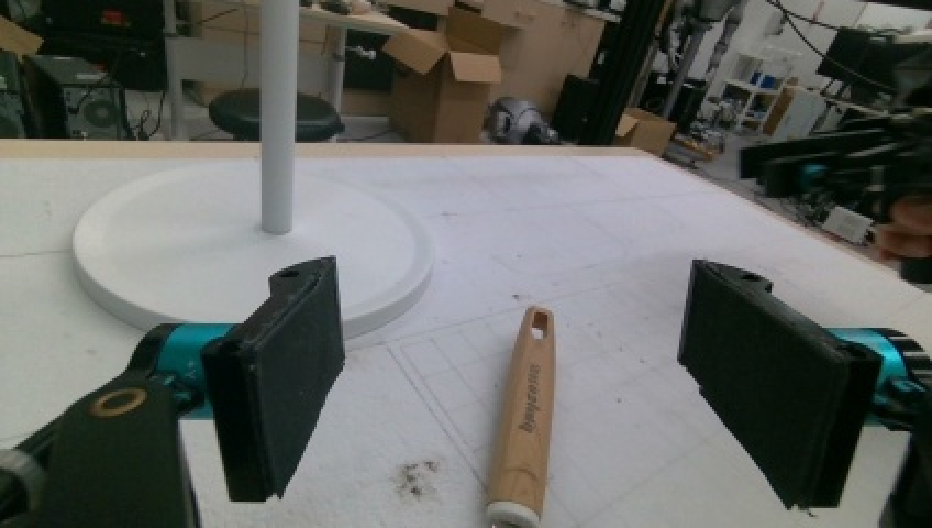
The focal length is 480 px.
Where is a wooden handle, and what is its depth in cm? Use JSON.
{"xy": [522, 443], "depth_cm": 19.7}
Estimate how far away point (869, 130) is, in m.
0.319
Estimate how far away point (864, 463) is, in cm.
26.1
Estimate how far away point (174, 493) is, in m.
0.046
